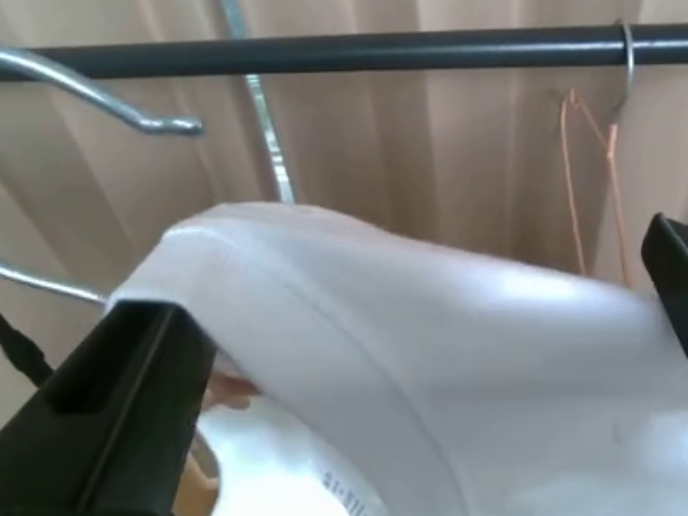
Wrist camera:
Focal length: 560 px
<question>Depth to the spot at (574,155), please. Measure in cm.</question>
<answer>Close to 58.9 centimetres.</answer>
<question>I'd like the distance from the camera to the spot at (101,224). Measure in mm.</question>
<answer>Maybe 759 millimetres.</answer>
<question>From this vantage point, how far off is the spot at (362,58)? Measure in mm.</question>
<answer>357 millimetres.</answer>
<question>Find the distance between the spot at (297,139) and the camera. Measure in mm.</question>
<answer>Depth: 633 millimetres.</answer>
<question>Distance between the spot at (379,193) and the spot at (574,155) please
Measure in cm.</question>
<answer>~22.4 centimetres</answer>
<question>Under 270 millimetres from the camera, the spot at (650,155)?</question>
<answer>No</answer>
